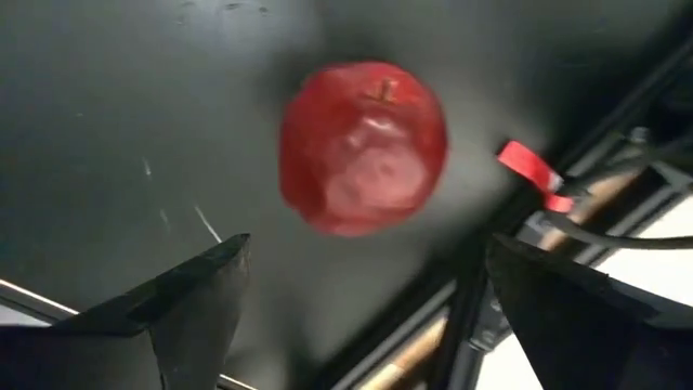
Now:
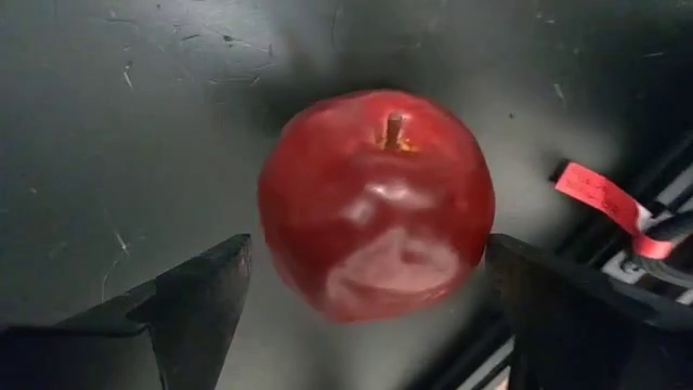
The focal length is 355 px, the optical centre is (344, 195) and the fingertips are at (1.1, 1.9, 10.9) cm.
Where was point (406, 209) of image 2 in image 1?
[390, 136]
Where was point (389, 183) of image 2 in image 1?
[378, 123]
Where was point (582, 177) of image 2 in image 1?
[518, 152]
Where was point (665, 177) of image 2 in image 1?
[577, 156]
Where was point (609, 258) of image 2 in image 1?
[530, 214]
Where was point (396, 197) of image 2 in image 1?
[384, 128]
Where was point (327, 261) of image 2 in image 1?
[331, 170]
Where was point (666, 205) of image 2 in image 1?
[575, 176]
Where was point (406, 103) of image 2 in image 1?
[395, 72]
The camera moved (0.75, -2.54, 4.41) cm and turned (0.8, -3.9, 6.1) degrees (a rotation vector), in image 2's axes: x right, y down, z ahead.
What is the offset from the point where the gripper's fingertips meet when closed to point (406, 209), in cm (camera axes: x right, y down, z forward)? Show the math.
Match in image 1: (390, 136)
Lens distortion: small
With the camera's turn undone = (390, 136) rotated by (-0.8, 3.9, -6.1) degrees = (408, 135)
Parallax in y = 135 - 209 = -74 px
Pixels from centre = 135 - 195 = -60 px
Depth = (focal length · move down - pixels from centre · move ahead) / parallax = (355 · (-2.54) - (-60) · 4.41) / (-74) = (-901.7 - (-264.6)) / (-74) = -637.1 / (-74) = 8.6 cm
Right of the camera = (x - centre x) · depth / focal length = (406 - 344) · 8.6 / 355 = 1.5 cm
Down from the camera = (y - centre y) · depth / focal length = (209 - 195) · 8.6 / 355 = 0.3 cm
Offset = (right, down, depth) - fingertips = (1.5, 0.3, 8.6) - (1.1, 1.9, 10.9) = (0.4, -1.6, -2.3) cm
Between the fingers? no
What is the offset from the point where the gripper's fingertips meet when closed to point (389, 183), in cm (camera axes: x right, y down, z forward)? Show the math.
Match in image 1: (378, 123)
Lens distortion: small
With the camera's turn undone = (378, 123) rotated by (-0.8, 3.9, -6.1) degrees = (395, 123)
Parallax in y = 123 - 183 = -60 px
Pixels from centre = 123 - 195 = -72 px
Depth = (focal length · move down - pixels from centre · move ahead) / parallax = (355 · (-2.54) - (-72) · 4.41) / (-60) = (-901.7 - (-317.52)) / (-60) = -584.18 / (-60) = 9.7 cm
Right of the camera = (x - centre x) · depth / focal length = (389 - 344) · 9.7 / 355 = 1.2 cm
Down from the camera = (y - centre y) · depth / focal length = (183 - 195) · 9.7 / 355 = -0.3 cm
Offset = (right, down, depth) - fingertips = (1.2, -0.3, 9.7) - (1.1, 1.9, 10.9) = (0.1, -2.2, -1.2) cm
Between the fingers? no
